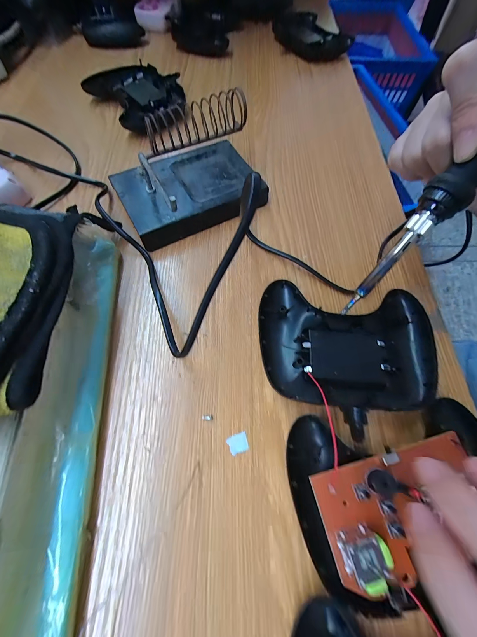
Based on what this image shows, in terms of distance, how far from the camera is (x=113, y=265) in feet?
0.686

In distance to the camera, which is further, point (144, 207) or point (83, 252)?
point (144, 207)

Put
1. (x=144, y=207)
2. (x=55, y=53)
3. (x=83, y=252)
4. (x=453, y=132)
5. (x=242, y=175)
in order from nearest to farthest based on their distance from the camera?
(x=453, y=132) → (x=83, y=252) → (x=144, y=207) → (x=242, y=175) → (x=55, y=53)

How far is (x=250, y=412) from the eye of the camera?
0.174m

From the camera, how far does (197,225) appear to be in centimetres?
23.2

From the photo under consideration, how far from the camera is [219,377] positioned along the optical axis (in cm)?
18.3

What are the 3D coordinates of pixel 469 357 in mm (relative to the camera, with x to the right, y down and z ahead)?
(282, 48, 311)

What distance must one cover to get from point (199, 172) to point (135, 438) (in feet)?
0.786

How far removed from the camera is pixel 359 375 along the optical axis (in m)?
0.174

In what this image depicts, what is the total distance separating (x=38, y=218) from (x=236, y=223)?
0.153 m

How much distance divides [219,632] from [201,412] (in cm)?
10.6

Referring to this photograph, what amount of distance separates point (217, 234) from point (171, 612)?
0.831 feet

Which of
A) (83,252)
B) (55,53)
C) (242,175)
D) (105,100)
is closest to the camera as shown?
(83,252)

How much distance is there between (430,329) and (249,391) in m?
0.141

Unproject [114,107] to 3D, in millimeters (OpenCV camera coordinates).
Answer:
(-155, -264, 320)

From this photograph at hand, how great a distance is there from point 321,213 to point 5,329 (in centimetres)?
26.3

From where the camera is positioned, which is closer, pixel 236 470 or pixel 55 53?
pixel 236 470

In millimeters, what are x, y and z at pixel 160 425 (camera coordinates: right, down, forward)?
(-52, 71, 169)

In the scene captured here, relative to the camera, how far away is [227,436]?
167 millimetres

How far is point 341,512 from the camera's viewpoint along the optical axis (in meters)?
0.136

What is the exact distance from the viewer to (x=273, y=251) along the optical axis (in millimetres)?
225

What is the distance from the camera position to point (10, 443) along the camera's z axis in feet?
0.418

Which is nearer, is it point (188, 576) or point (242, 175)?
point (188, 576)
